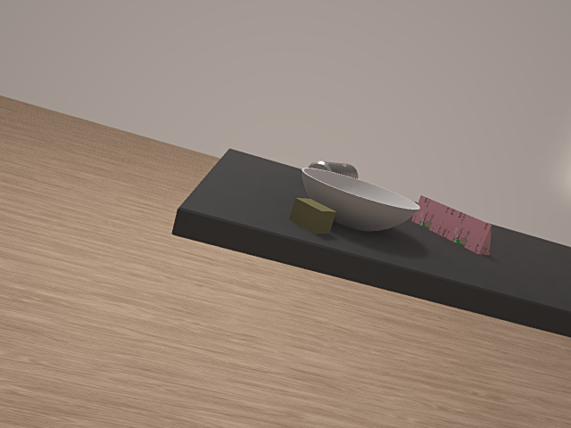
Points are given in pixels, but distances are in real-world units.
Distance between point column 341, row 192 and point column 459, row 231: 10 inches
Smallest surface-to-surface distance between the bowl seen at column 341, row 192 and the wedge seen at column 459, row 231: 4 inches
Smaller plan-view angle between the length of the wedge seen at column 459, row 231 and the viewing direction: 36 deg
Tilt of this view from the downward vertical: 76 deg
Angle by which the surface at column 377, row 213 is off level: 61 deg
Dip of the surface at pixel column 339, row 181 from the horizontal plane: 65 deg
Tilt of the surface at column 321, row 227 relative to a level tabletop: 90 deg
